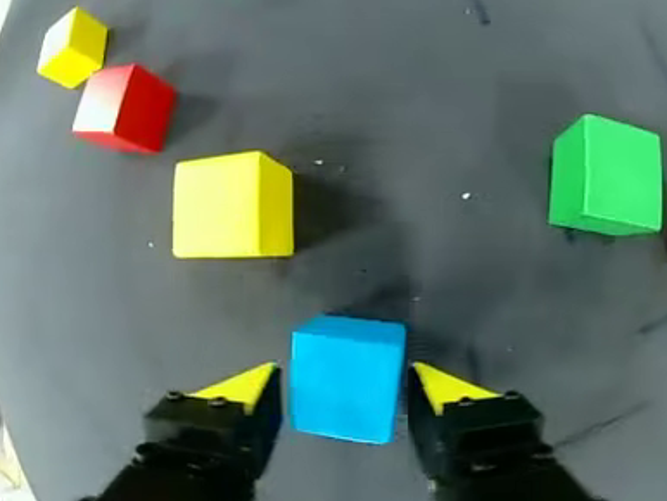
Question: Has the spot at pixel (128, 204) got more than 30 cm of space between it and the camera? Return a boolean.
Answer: false

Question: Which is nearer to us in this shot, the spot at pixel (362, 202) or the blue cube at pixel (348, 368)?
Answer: the blue cube at pixel (348, 368)

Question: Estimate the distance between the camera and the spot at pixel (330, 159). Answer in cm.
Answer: 13 cm

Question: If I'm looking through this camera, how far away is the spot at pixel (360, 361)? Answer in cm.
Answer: 9 cm

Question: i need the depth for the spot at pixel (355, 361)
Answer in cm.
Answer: 9 cm

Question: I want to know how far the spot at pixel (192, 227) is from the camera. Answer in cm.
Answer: 10 cm

